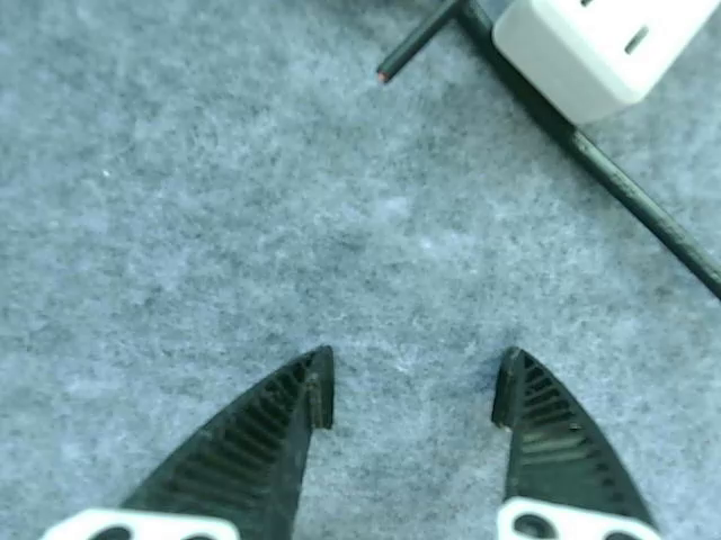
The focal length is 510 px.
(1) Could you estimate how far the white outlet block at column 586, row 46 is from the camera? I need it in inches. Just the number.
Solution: 4.1
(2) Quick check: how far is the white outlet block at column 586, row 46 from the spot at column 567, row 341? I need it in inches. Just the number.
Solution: 3.1
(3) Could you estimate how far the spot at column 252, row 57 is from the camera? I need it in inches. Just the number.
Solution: 5.3
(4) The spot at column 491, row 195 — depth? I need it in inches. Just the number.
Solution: 5.5
